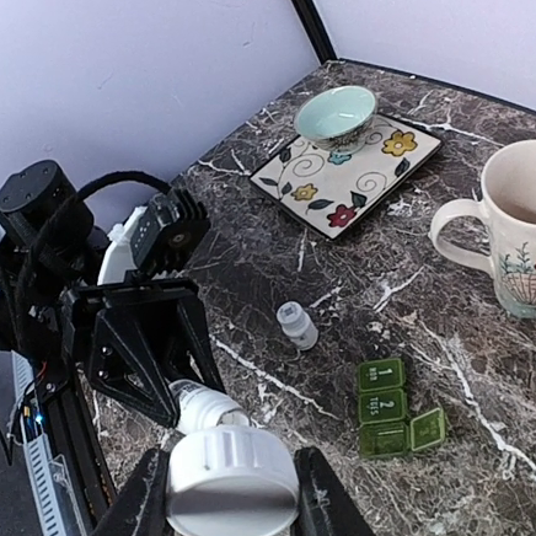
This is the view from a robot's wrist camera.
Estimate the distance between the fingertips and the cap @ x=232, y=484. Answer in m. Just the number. 0.022
